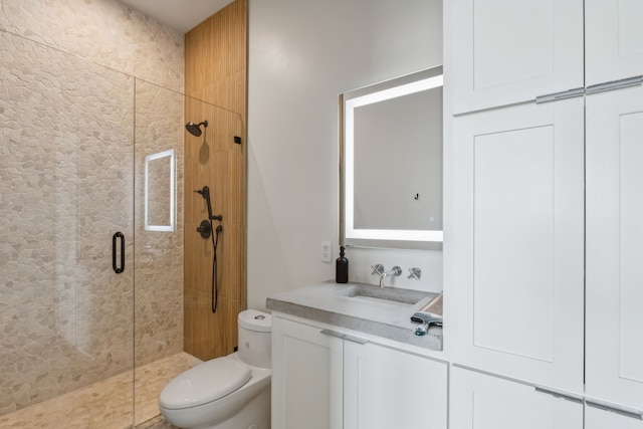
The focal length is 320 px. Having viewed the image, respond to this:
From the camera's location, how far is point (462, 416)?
92 cm

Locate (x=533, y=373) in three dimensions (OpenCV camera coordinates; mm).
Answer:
(552, 412, 821)

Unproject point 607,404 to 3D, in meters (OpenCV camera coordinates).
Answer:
(0.66, 0.44, 0.73)

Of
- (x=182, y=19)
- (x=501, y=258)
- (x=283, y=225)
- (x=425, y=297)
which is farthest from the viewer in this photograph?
(x=182, y=19)

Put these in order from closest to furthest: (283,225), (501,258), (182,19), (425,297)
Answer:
1. (501,258)
2. (425,297)
3. (283,225)
4. (182,19)

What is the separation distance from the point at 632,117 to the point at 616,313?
451 mm

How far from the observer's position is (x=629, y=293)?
0.72 meters

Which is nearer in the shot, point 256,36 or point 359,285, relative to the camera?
point 359,285

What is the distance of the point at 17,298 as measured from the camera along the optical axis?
1815 mm

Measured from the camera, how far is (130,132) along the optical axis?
2225 millimetres

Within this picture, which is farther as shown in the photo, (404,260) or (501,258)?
(404,260)

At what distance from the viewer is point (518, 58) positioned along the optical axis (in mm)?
855

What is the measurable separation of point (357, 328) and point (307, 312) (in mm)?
226

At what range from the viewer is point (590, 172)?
0.76 m

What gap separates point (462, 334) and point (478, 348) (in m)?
0.05

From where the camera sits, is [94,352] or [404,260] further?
[94,352]

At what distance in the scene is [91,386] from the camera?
2055 mm

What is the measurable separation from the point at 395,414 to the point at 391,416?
18mm

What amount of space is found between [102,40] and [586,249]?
2.95 m

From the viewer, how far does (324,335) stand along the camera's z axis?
120cm

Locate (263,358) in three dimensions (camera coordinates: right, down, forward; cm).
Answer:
(-33, 82, 181)

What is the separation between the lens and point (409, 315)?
1.14 m

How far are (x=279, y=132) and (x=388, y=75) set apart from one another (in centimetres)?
79
